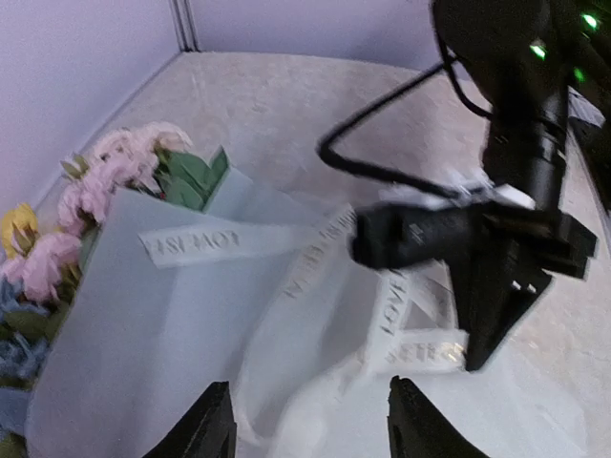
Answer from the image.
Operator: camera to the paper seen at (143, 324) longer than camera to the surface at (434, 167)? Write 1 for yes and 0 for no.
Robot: 0
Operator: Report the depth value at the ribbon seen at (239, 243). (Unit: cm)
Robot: 23.4 cm.
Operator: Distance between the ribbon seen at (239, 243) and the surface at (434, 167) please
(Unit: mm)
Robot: 243 mm.
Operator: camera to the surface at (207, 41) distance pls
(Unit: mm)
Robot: 629 mm.
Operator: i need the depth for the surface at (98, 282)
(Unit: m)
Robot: 0.209 m.
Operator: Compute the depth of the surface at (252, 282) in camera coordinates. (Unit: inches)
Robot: 8.9 in.
